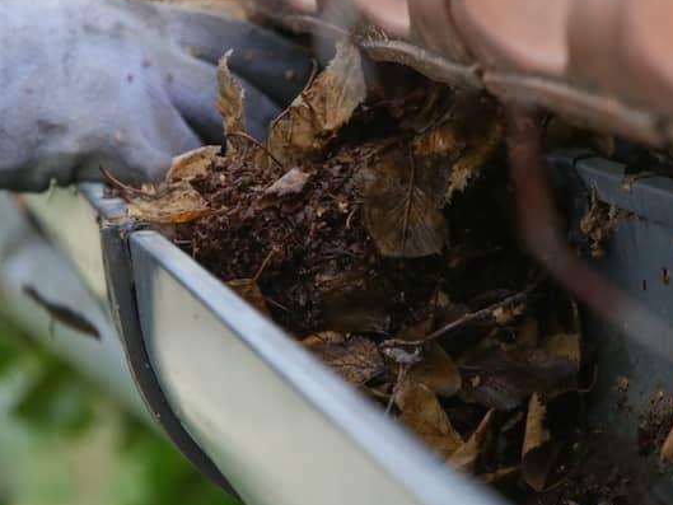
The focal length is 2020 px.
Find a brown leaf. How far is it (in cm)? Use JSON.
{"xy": [321, 108], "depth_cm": 73.0}
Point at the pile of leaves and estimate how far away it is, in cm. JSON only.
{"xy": [388, 257], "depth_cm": 71.3}
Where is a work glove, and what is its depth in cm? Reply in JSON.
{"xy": [45, 79], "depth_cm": 85.6}
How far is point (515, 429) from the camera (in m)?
0.692
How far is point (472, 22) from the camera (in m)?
0.600
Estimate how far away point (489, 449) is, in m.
0.681
